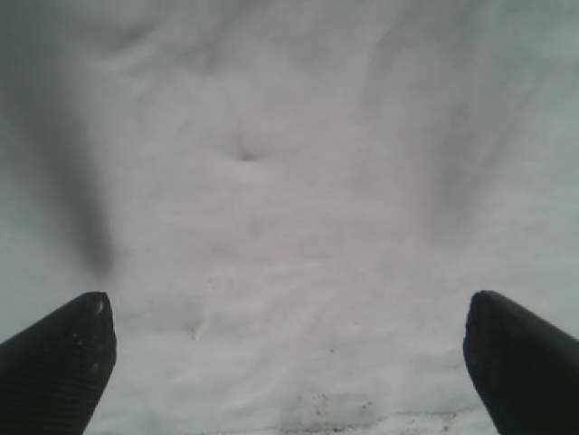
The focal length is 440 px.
Question: Depth to point <469, 88>, please. Roughly is fine. Spell it out.
Answer: five inches

Question: Measure the straight-line distance from point <469, 88> to point <548, 42>. Roughly is fine. Spell it out.
Answer: one inch

Question: Taking depth into account, what's the distance between point <557, 209> and point <383, 72>? Roughly is fine. Spell it out.
Answer: three inches

Question: In this picture, how far from the camera is point <383, 72>? Roughly is fine. Spell it out.
Answer: five inches

Question: Where along the depth axis is point <557, 209>, counting from the camera? Roughly is fine. Spell it out.
Answer: five inches

